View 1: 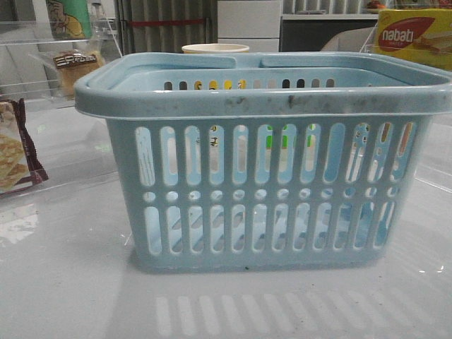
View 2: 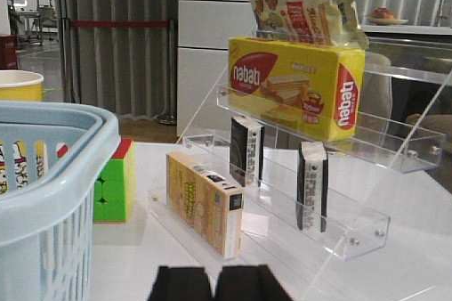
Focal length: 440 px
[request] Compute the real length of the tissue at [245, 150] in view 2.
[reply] It comes to about 0.079m.
